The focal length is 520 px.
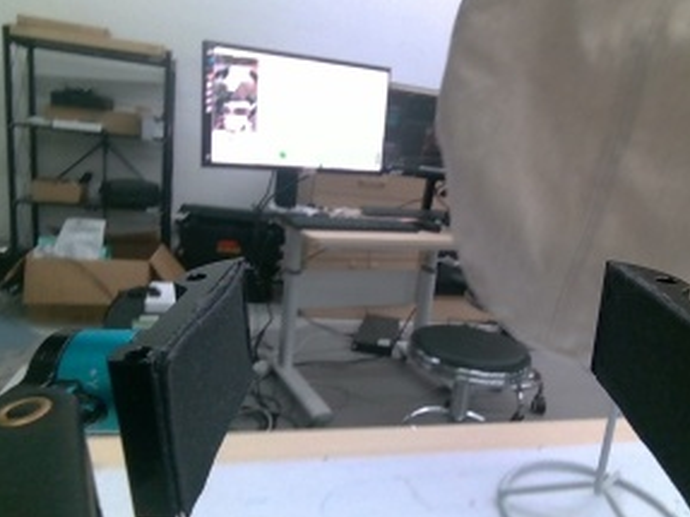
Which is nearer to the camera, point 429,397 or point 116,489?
point 116,489

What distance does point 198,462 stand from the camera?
3.04 inches

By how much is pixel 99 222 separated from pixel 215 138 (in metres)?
1.081

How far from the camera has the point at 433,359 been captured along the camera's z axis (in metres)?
1.263

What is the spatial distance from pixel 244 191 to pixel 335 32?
1.018 metres

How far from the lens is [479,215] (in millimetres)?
267

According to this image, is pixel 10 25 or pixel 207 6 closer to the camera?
pixel 10 25

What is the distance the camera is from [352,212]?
1.864 metres

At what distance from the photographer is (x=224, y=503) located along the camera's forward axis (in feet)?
1.179

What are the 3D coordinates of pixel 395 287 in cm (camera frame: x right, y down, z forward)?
(20.5, 11.7, 209.5)

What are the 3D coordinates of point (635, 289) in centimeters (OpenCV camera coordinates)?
(5.1, 0.6, 8.9)

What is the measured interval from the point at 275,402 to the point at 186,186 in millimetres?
1587

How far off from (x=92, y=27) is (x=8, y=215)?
105.0cm

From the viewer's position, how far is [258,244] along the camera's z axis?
2.735m

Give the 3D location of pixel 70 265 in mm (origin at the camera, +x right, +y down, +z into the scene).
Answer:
(-1150, 32, 2253)

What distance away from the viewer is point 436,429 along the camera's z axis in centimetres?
52.1

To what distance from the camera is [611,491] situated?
404 millimetres

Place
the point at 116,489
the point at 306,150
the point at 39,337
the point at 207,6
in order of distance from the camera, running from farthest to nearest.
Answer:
the point at 207,6 > the point at 39,337 > the point at 306,150 > the point at 116,489

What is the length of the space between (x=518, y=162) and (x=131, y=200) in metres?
2.734

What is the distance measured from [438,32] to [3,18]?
2234 millimetres

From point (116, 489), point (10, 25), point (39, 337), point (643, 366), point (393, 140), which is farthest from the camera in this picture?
point (10, 25)

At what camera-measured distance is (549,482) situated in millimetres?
410

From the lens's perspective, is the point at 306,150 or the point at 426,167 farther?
the point at 426,167
